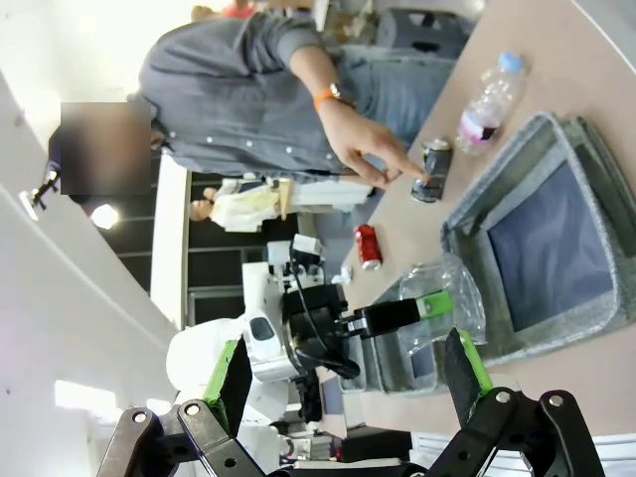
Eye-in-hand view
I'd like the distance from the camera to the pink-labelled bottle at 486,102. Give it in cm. about 43.3 cm
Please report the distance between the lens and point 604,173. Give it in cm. about 27.6 cm
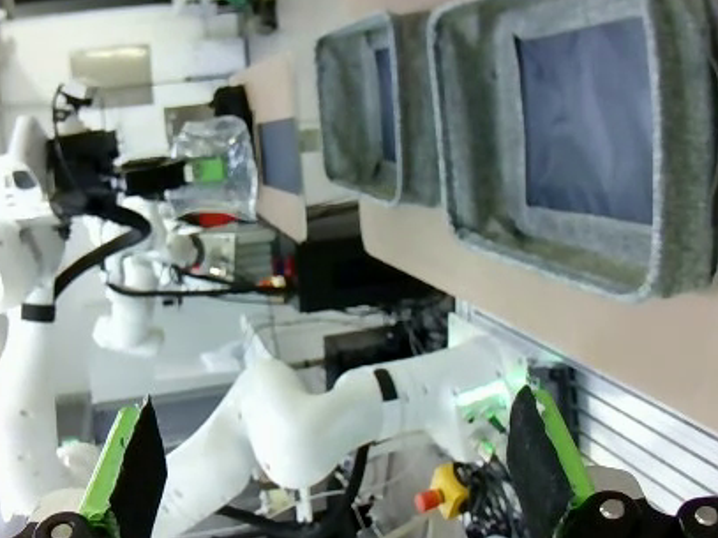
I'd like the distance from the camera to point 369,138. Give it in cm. about 94.9 cm
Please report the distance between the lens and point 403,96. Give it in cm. about 66.7 cm
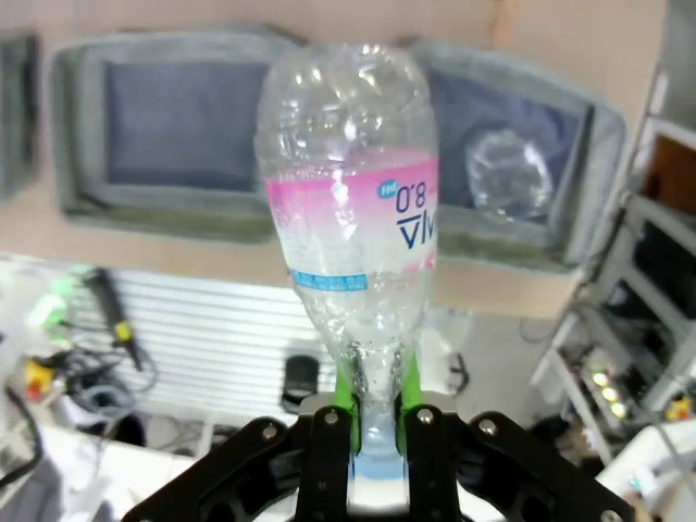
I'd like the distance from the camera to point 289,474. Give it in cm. about 10.0 cm
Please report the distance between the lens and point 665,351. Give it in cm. about 145.1 cm
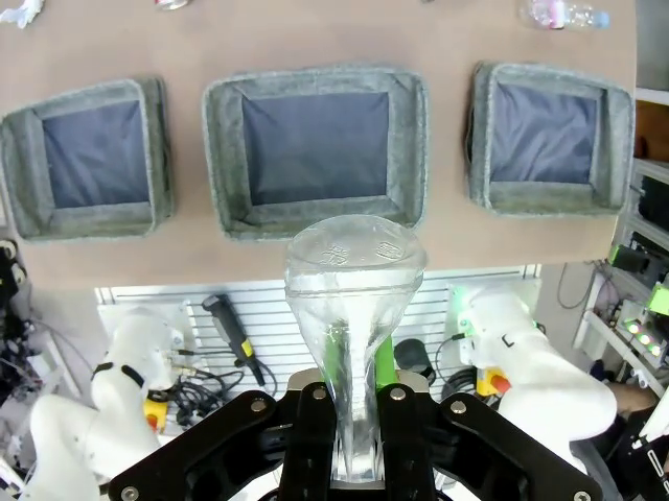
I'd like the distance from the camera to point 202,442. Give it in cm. about 8.5 cm
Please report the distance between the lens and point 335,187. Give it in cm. about 55.9 cm
